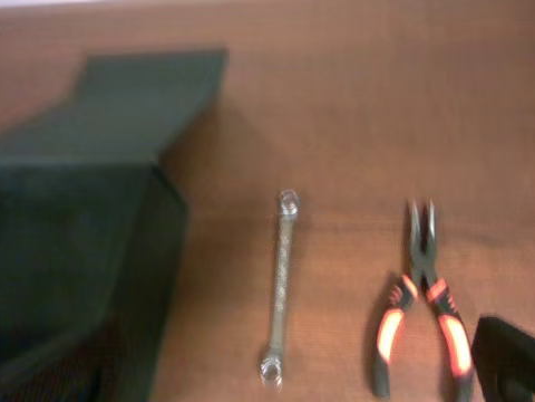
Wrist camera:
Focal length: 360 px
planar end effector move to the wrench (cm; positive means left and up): 2.0, -15.9
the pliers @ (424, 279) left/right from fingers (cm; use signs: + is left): -10.2
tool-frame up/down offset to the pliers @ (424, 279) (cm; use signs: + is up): -11.1
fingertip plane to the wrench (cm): 12.8
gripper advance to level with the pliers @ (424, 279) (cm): 17.1
